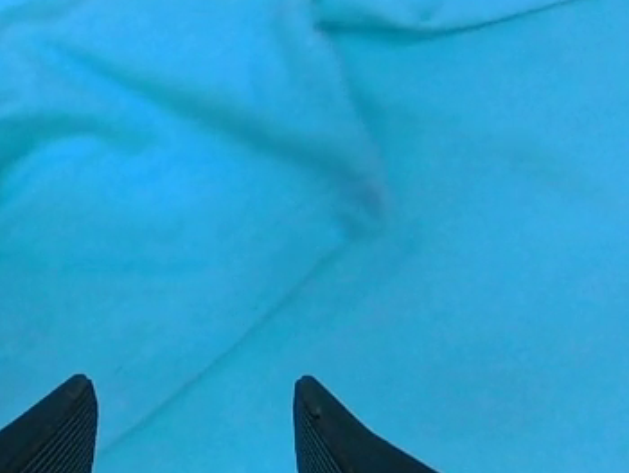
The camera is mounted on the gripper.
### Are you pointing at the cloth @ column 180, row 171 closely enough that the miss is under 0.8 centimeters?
No.

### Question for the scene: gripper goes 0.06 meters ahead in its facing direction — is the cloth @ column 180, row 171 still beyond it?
Yes.

